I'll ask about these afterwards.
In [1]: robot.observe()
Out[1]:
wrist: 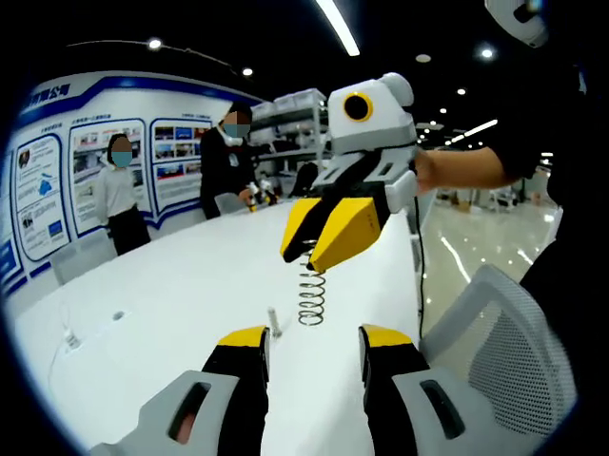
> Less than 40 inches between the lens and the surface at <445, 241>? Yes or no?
no
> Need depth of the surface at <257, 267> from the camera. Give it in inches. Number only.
21.9
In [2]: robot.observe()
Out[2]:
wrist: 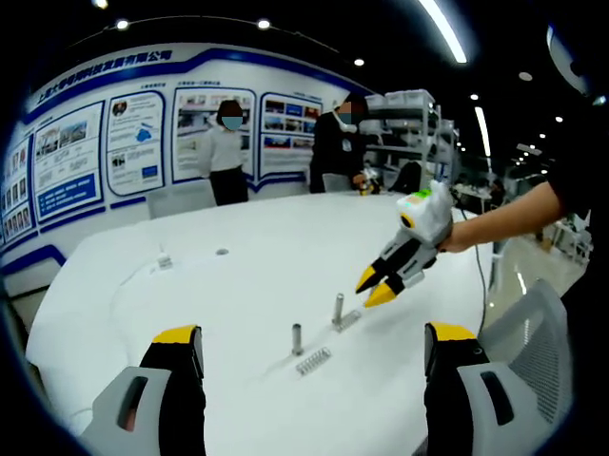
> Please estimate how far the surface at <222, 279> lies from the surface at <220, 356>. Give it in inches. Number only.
8.2
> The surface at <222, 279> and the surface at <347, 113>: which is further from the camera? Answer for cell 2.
surface at <347, 113>
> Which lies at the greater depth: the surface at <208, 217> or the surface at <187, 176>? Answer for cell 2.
surface at <187, 176>
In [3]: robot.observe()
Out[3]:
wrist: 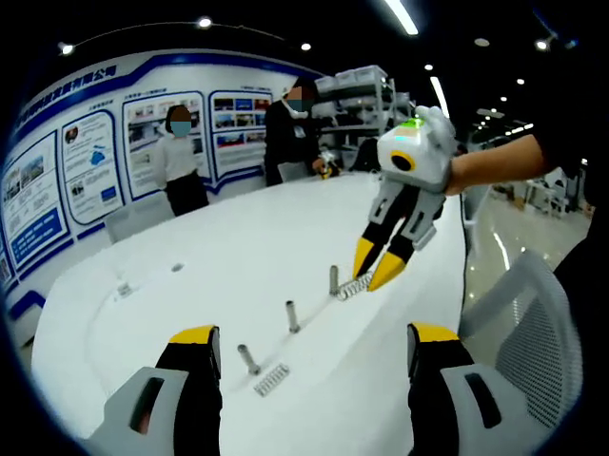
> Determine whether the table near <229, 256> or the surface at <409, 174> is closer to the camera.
surface at <409, 174>
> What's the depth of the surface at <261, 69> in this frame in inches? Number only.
80.3
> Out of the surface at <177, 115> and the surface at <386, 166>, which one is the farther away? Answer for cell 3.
surface at <177, 115>
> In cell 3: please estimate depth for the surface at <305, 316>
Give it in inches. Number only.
12.1
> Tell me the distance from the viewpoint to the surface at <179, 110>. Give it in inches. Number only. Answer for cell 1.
68.2
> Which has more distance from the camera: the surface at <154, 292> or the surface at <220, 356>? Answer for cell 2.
surface at <154, 292>
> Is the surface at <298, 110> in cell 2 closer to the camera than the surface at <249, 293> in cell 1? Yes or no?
no
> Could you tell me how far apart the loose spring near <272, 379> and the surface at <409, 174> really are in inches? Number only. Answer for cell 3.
11.4
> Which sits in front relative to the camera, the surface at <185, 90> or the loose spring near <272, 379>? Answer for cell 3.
loose spring near <272, 379>
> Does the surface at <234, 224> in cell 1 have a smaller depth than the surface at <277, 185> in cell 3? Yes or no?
yes
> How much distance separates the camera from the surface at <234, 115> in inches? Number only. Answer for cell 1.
43.9
